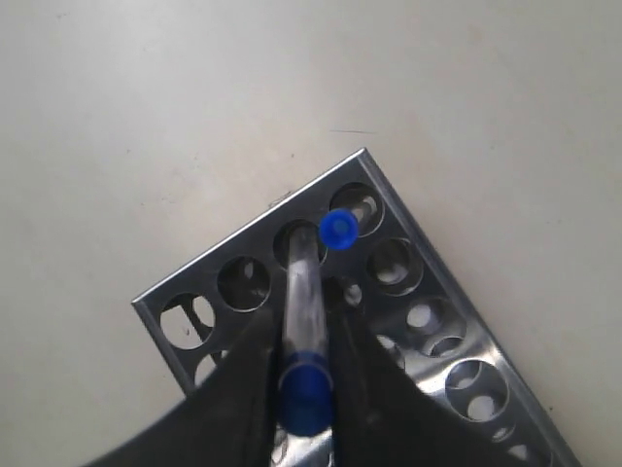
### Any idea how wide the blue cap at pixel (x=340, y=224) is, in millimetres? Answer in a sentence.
The width across the blue cap at pixel (x=340, y=224) works out to 12 millimetres.

